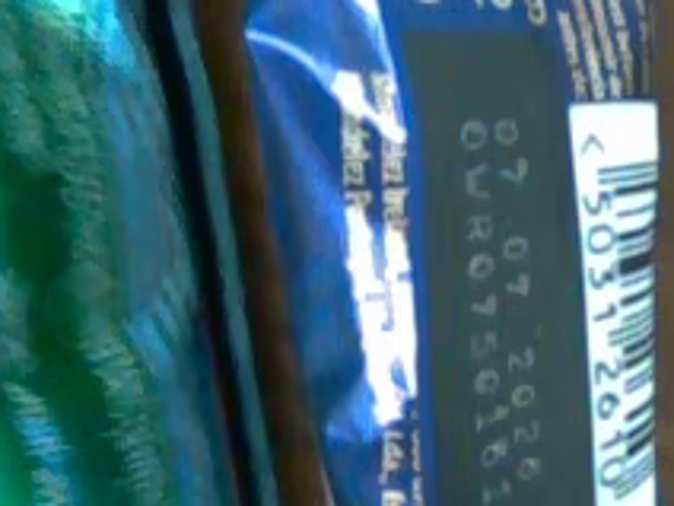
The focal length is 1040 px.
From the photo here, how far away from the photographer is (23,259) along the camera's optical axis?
7.9 centimetres

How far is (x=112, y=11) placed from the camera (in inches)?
3.32

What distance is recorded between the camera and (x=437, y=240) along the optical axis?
0.066m

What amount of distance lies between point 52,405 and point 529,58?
4.3 centimetres

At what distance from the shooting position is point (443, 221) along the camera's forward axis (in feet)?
0.216

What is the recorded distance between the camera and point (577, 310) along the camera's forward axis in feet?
0.225

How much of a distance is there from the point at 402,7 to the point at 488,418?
0.027 m

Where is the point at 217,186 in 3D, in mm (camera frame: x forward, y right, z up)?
(96, -10, 6)

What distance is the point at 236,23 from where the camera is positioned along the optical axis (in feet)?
0.322

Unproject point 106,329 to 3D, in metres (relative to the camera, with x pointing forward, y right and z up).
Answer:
(0.083, -0.017, -0.006)

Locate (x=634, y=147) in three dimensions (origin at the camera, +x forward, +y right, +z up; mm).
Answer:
(70, 21, 7)

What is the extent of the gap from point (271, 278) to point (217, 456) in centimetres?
1.9

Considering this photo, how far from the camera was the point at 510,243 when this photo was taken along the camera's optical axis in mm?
67

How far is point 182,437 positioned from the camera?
0.287 ft

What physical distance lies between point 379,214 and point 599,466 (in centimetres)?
2.4

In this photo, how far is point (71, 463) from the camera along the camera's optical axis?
0.081m
